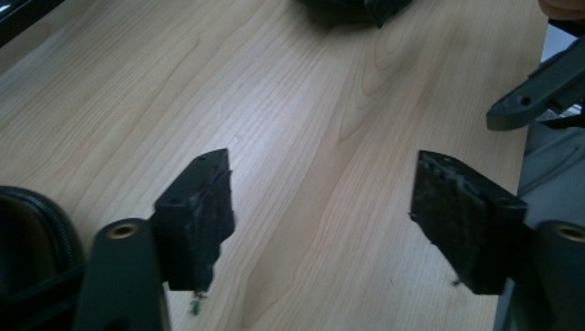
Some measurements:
Camera-to-spot at [443, 113] range (metres)? Answer in a sentence.
The camera sees the spot at [443, 113] at a depth of 0.23 meters.

Quick one: the spot at [502, 75] nearer the lens than the spot at [349, 182]?
no

What's the spatial distance between the spot at [26, 149] and the spot at [338, 298] (metres)? Answer in a sentence.
The straight-line distance between the spot at [26, 149] and the spot at [338, 298] is 0.20 meters.

